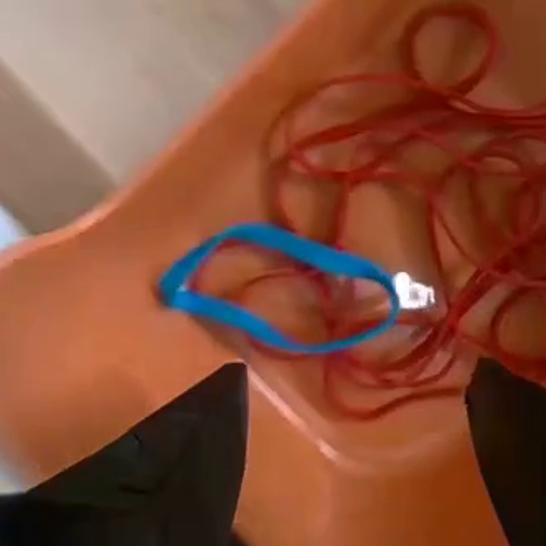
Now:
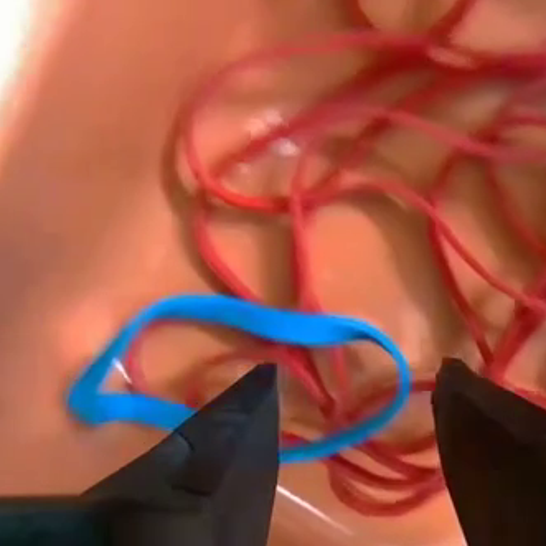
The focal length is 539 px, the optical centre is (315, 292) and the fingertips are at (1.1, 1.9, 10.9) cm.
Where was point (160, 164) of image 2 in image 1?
[263, 135]
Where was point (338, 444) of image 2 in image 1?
[334, 349]
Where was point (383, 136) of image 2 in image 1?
[411, 146]
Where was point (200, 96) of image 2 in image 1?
[305, 97]
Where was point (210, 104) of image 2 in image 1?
[310, 103]
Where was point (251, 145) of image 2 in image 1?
[326, 135]
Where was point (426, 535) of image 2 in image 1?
[388, 441]
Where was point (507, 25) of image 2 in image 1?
[499, 95]
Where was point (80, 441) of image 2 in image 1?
[156, 316]
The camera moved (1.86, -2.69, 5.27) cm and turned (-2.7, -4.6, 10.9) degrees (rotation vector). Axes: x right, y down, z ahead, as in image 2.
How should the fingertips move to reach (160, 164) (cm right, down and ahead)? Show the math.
Same point in image 1: (263, 135)
Lens distortion: small
Without the rotation = (263, 135) rotated by (2.7, 4.6, -10.9) degrees = (274, 117)
Shift in x = 274 − 160 = 114 px
Pixels from centre = 274 − 315 = -41 px
Depth = (focal length × move right − pixels from centre × move ahead) / shift = (539 × 1.86 − (-41) × 5.27) / 114 = (1002.54 − (-216.07)) / 114 = 1218.61 / 114 = 10.7 cm
Right of the camera = (x − centre x) × depth / focal length = (160 − 315) × 10.7 / 539 = -3.1 cm
Down from the camera = (y − centre y) × depth / focal length = (164 − 292) × 10.7 / 539 = -2.5 cm
Offset = (right, down, depth) − fingertips = (-3.1, -2.5, 10.7) − (1.1, 1.9, 10.9) = (-4.2, -4.4, -0.2) cm
Between the fingers? no
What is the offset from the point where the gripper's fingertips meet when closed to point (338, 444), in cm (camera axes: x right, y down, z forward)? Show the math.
Same point in image 1: (334, 349)
Lens distortion: small
Without the rotation = (334, 349) rotated by (2.7, 4.6, -10.9) degrees = (385, 315)
Shift in y = 315 − 444 = -129 px
Pixels from centre = 315 − 292 = 23 px
Depth = (focal length × move down − pixels from centre × move ahead) / shift = (539 × (-2.69) − 23 × 5.27) / (-129) = (-1449.91 − 121.21) / (-129) = -1571.12 / (-129) = 12.2 cm
Right of the camera = (x − centre x) × depth / focal length = (338 − 315) × 12.2 / 539 = 0.5 cm
Down from the camera = (y − centre y) × depth / focal length = (444 − 292) × 12.2 / 539 = 3.4 cm
Offset = (right, down, depth) − fingertips = (0.5, 3.4, 12.2) − (1.1, 1.9, 10.9) = (-0.6, 1.5, 1.3) cm
Between the fingers? no
